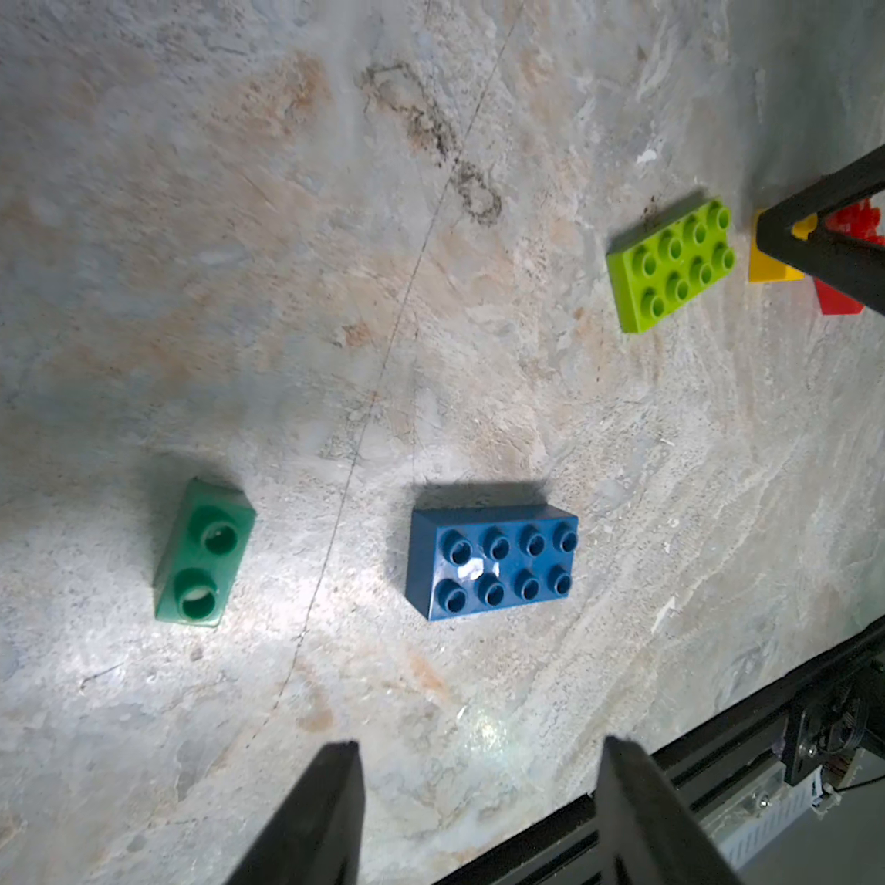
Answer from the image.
A sideways reach starts at the blue brick at x=489, y=557 and ends at the lime green brick at x=680, y=258. Which image direction is that, right or left?
A. left B. right

B

If something were placed exactly halfway between the blue brick at x=489, y=557 and the lime green brick at x=680, y=258, would it appear to the left of the blue brick at x=489, y=557?
A. yes B. no

B

